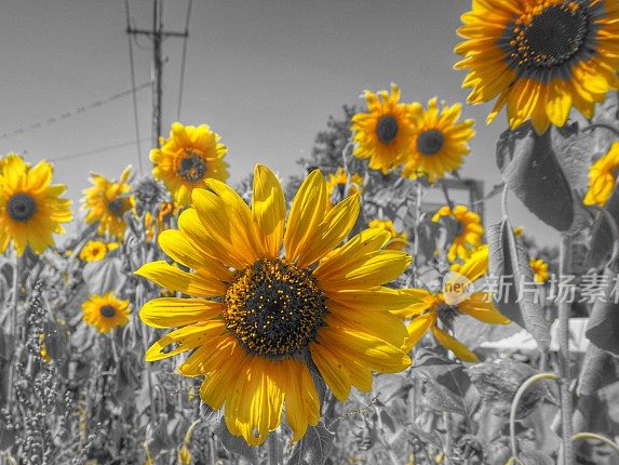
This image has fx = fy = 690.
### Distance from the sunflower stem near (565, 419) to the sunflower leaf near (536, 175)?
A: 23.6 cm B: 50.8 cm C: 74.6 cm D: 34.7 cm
A

